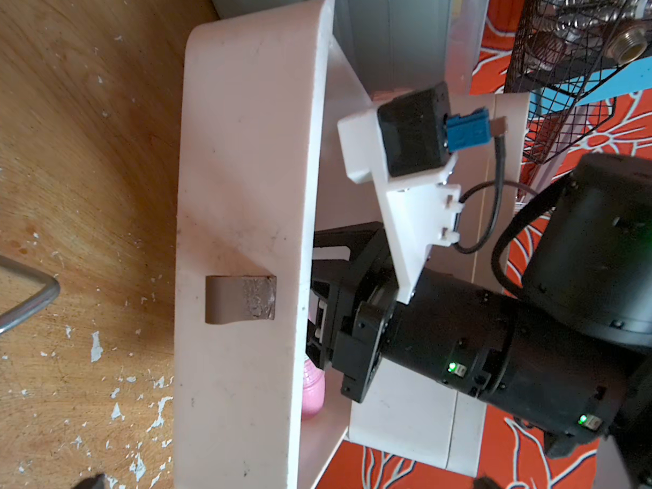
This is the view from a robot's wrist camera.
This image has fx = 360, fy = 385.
### How far should the jaws open to grab the small brown handle? In cm, please. Format: JSON
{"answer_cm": 1.9}

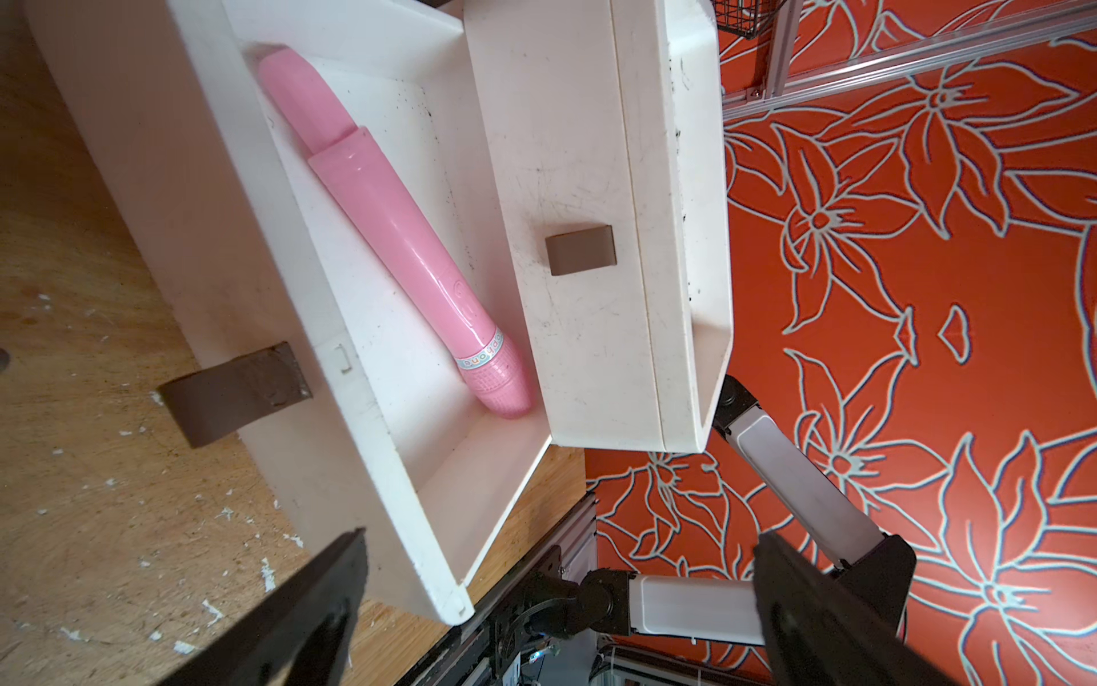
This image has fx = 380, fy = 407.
### How far should the jaws open to grab the pink microphone? In cm, please. Format: JSON
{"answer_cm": 3.3}

